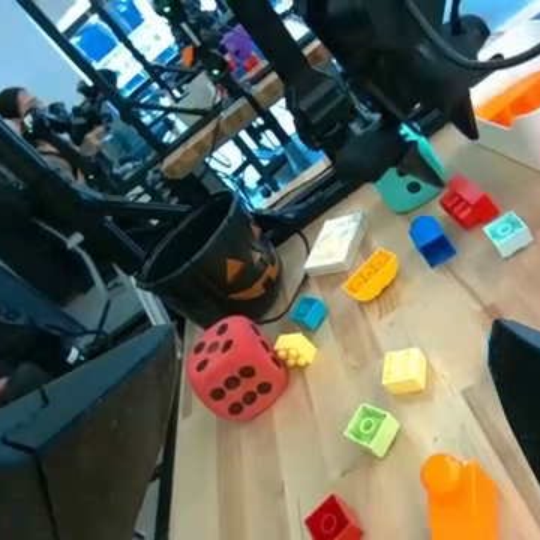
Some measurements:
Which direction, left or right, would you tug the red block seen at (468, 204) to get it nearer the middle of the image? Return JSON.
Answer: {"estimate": "left"}
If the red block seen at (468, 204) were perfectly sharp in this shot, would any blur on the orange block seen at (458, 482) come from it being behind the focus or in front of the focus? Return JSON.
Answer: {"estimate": "in front of the focus"}
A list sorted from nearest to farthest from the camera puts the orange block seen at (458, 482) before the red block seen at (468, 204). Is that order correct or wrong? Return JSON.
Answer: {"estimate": "correct"}
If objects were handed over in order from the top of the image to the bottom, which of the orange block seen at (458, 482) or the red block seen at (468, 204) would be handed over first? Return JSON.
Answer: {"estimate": "the red block"}
